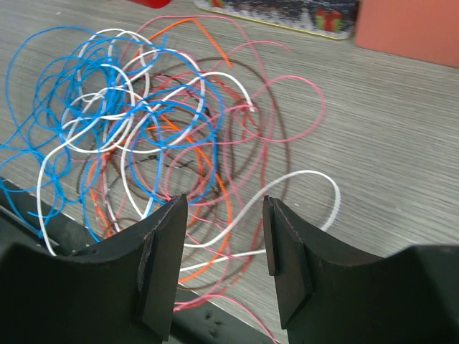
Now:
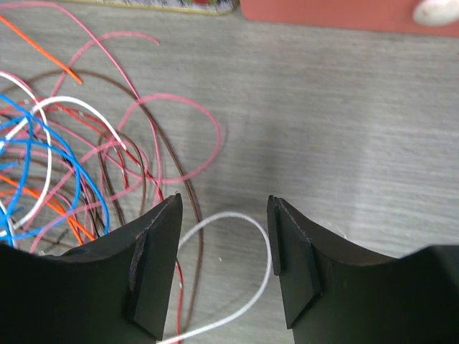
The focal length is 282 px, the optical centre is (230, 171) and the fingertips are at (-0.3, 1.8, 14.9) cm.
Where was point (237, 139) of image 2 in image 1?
[330, 123]
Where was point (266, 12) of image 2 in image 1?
[373, 42]
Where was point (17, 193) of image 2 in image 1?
[170, 128]
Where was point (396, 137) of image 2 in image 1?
[453, 143]
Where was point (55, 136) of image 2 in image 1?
[204, 97]
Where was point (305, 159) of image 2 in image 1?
[377, 145]
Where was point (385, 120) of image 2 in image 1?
[447, 129]
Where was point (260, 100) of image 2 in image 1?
[353, 100]
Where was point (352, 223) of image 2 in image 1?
[406, 200]
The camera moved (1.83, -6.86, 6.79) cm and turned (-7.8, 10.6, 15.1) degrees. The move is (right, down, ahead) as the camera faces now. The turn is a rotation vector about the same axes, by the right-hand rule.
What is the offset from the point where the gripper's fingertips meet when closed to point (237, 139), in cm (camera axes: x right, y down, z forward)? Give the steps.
In image 1: (330, 123)
Lens distortion: small
Without the rotation = (330, 123) rotated by (7.8, -10.6, -15.1) degrees = (257, 68)
Disparity in y = 68 - 139 = -71 px
Pixels from centre = 68 - 171 = -103 px
Depth = (focal length × move down - pixels from centre × move ahead) / disparity = (282 × (-6.86) - (-103) × 6.79) / (-71) = (-1934.52 - (-699.37)) / (-71) = -1235.15 / (-71) = 17.4 cm
Right of the camera = (x - centre x) × depth / focal length = (237 - 230) × 17.4 / 282 = 0.4 cm
Down from the camera = (y - centre y) × depth / focal length = (139 - 171) × 17.4 / 282 = -2.0 cm
From the fingertips = (right, down, depth) - fingertips = (0.4, -2.0, 17.4) - (-0.3, 1.8, 14.9) = (0.7, -3.8, 2.5) cm
Between the fingers? no
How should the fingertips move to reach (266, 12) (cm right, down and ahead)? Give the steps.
In image 1: (373, 42)
Lens distortion: small
Without the rotation = (373, 42) rotated by (7.8, -10.6, -15.1) degrees = (279, -25)
Disparity in y = -25 - 12 = -37 px
Pixels from centre = -25 - 171 = -196 px
Depth = (focal length × move down - pixels from centre × move ahead) / disparity = (282 × (-6.86) - (-196) × 6.79) / (-37) = (-1934.52 - (-1330.84)) / (-37) = -603.68 / (-37) = 16.3 cm
Right of the camera ≈ 2.1 cm
Down from the camera ≈ -9.4 cm
From the fingertips = (right, down, depth) - fingertips = (2.1, -9.4, 16.3) - (-0.3, 1.8, 14.9) = (2.4, -11.2, 1.4) cm
Between the fingers? no
